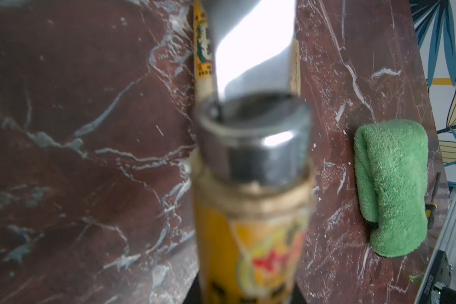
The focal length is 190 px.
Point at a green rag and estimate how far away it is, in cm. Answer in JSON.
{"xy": [391, 150], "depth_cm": 23.3}
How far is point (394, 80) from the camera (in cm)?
36.1
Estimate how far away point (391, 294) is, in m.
0.308
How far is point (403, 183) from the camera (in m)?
0.231
